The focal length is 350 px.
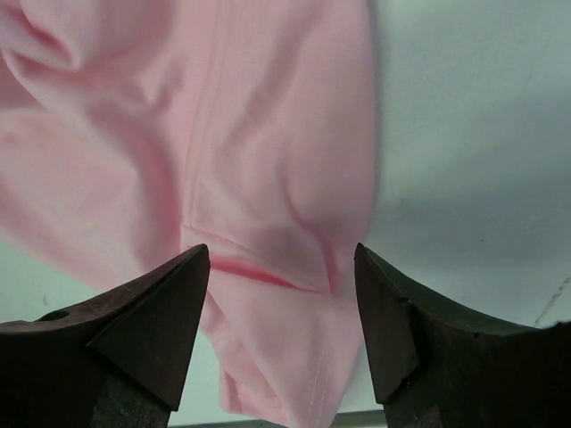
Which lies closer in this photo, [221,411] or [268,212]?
[268,212]

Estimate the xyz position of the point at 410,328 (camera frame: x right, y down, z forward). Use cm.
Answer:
(2.6, 2.6, 7.7)

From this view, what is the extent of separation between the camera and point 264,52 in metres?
0.150

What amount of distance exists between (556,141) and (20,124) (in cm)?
26.8

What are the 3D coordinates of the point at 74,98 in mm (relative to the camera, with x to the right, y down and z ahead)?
(-102, -53, 163)

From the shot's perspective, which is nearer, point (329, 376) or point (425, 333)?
point (425, 333)

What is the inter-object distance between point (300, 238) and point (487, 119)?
102mm

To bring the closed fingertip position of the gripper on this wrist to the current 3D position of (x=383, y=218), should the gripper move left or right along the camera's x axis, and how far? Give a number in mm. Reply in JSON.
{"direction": "right", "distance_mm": 51}

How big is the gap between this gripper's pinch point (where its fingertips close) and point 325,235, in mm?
37

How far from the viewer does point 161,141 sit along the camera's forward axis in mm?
186

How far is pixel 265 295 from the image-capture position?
0.604 feet

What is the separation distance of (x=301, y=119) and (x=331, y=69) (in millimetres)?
26

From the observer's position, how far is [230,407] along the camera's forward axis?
225 millimetres

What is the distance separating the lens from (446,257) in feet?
0.570

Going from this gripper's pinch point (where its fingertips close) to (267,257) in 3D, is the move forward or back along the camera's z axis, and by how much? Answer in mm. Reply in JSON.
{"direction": "forward", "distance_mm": 31}

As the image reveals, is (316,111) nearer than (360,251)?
No

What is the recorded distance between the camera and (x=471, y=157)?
0.160 meters

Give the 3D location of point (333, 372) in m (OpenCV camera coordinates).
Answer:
(0.023, 0.090, 0.196)

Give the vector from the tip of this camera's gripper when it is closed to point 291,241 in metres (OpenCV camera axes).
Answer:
(0.005, -0.004, 0.029)

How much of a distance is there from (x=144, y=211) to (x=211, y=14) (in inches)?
4.05

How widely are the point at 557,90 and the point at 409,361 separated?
138mm

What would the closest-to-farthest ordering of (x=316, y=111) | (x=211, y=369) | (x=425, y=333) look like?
(x=425, y=333) < (x=316, y=111) < (x=211, y=369)

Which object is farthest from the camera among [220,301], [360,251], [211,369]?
[211,369]

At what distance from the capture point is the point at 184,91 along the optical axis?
0.179 meters

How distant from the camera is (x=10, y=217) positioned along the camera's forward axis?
223mm

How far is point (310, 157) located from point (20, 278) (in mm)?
217

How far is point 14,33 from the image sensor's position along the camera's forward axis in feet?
0.482
